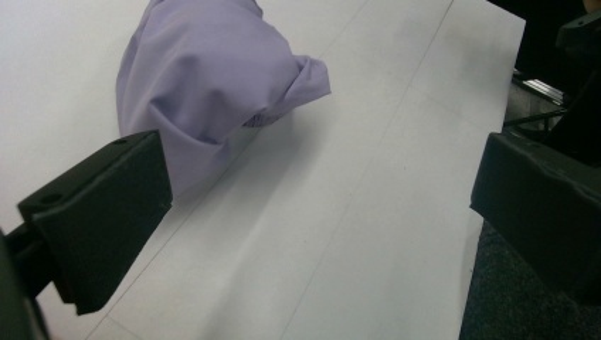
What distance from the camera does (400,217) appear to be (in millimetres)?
244

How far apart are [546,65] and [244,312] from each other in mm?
1764

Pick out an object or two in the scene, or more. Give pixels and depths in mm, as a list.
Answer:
- cloth [206,78]: 153 mm

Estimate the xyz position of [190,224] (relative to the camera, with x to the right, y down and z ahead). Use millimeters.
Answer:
(-73, 36, 203)

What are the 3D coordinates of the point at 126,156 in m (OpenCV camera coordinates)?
(-0.040, -0.003, 0.070)

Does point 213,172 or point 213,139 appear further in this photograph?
point 213,172

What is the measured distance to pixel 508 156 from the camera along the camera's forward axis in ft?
0.26

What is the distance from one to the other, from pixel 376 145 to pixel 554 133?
1.065 ft

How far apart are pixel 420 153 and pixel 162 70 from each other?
0.729 feet

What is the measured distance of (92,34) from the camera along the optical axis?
0.850 ft

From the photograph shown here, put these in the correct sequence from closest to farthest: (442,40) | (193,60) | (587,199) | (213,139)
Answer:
(587,199) < (193,60) < (213,139) < (442,40)

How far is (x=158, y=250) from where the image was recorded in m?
0.19

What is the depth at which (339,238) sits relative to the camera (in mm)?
223

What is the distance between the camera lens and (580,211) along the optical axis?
0.06 m

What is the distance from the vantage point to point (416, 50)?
1.157 ft

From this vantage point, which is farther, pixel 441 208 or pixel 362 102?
pixel 362 102

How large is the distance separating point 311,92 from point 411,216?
131 mm

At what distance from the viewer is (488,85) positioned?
35.5 cm
